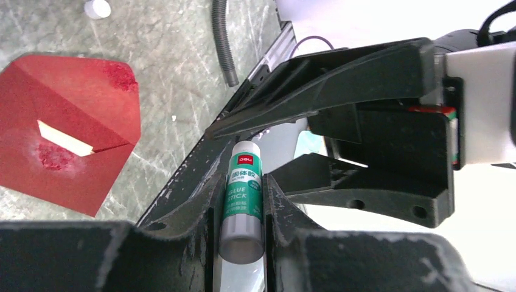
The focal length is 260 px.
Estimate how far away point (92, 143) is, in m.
0.333
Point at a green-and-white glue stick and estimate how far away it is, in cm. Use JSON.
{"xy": [244, 195], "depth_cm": 10.7}
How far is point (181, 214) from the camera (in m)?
0.086
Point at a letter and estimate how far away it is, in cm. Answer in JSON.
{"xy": [64, 137], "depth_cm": 30.5}
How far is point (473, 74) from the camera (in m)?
0.118
